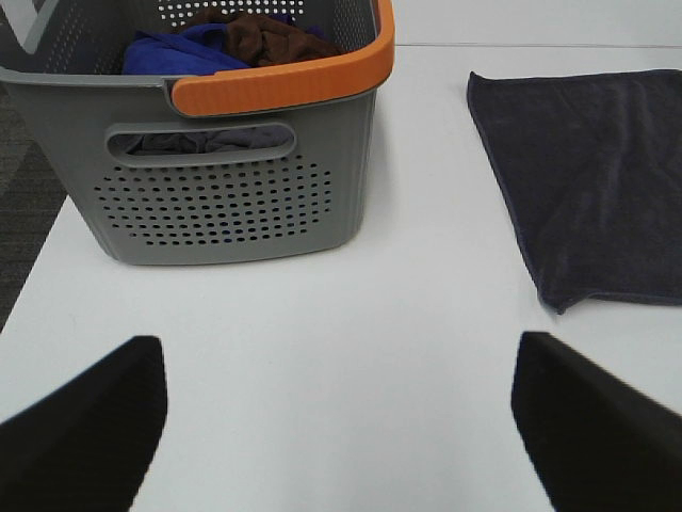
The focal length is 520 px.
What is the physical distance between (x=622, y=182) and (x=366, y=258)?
27.4cm

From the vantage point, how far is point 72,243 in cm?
46.7

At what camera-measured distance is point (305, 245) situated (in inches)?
17.55

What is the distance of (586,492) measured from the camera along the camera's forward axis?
9.2 centimetres

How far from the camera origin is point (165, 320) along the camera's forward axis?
417 mm

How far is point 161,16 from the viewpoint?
0.628 meters

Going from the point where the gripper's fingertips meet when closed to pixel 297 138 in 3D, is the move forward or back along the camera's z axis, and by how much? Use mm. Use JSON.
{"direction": "forward", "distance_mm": 229}

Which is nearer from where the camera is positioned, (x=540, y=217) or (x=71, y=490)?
(x=71, y=490)

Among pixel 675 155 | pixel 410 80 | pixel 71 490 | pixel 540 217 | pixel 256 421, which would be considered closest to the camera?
pixel 71 490

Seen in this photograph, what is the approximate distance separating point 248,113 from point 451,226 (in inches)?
9.48

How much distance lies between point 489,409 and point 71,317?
0.324 meters

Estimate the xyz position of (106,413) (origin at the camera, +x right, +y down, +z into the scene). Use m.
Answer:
(-0.040, 0.031, 0.092)

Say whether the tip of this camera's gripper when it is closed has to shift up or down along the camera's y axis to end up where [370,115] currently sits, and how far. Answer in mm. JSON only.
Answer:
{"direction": "up", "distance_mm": 113}

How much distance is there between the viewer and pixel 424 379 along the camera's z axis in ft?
1.265

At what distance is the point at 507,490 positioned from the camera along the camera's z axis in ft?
1.103

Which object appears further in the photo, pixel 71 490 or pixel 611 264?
pixel 611 264

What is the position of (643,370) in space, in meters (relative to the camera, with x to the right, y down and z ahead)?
(0.225, 0.102, 0.393)

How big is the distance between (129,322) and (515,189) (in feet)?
1.217

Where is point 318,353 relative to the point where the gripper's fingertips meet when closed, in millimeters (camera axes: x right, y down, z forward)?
(-16, 60, 278)

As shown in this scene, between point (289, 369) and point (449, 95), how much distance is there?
0.394 metres

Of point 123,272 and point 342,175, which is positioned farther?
point 123,272

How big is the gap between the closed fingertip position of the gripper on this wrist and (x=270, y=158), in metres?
0.249

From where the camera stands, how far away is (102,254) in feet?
1.511

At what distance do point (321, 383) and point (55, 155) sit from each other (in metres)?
0.238

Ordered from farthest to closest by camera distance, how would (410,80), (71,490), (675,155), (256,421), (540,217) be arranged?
(410,80) → (675,155) → (540,217) → (256,421) → (71,490)

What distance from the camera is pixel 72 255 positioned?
0.459 meters

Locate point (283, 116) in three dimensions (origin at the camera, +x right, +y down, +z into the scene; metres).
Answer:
(-0.035, -0.073, 0.332)
